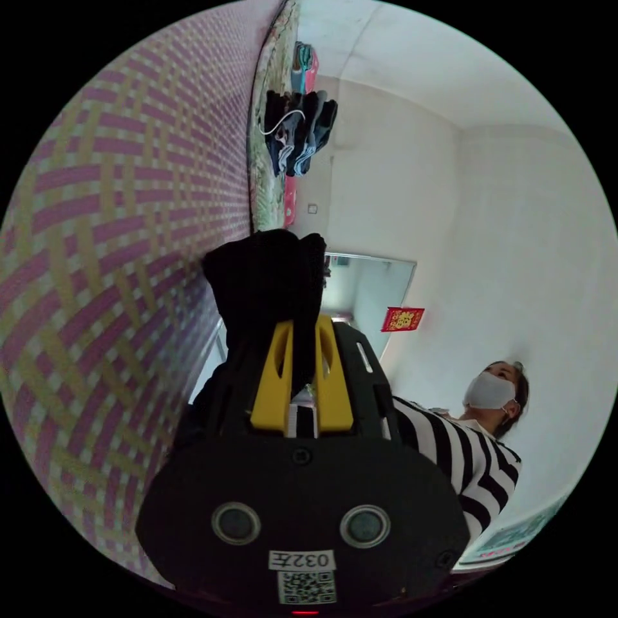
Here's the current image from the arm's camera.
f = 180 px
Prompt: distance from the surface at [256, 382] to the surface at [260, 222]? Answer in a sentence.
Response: My estimate is 52.7cm.

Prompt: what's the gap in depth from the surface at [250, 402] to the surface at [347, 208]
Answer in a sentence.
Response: My estimate is 151.1cm.

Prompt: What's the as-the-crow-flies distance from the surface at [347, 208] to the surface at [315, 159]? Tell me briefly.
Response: Roughly 56.5cm.

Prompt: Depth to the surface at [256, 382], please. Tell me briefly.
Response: About 7.5cm from the camera.

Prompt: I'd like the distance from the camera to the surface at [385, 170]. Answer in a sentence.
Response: Its depth is about 133.6cm.

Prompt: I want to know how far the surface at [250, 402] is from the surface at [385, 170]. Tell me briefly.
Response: Best guess: 204.9cm.

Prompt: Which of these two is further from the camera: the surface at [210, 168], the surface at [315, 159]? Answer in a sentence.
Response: My answer is the surface at [315, 159].

